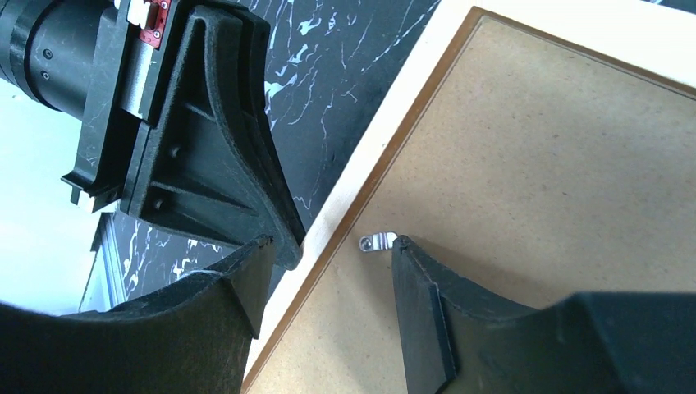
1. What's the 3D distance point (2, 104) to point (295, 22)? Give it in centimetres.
39.7 cm
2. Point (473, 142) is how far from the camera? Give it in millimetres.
135 mm
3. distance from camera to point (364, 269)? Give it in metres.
0.169 m
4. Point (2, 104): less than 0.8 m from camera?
yes
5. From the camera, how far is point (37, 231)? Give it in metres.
0.527 m
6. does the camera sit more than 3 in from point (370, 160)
yes
